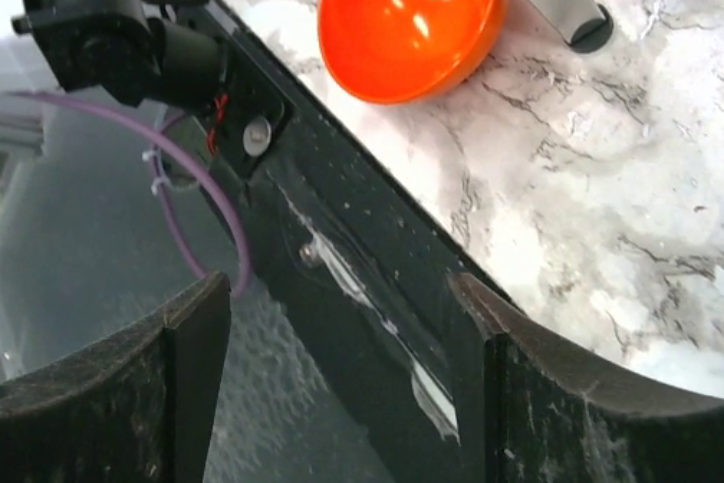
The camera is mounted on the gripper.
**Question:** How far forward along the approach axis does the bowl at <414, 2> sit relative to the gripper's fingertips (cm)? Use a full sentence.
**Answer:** Along the gripper's pointing direction, the bowl at <414, 2> lies ahead of the fingertips by 20.6 centimetres.

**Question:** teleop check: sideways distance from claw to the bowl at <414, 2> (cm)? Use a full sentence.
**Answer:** Measured left/right from the fingertips, the bowl at <414, 2> sits 3.9 centimetres right.

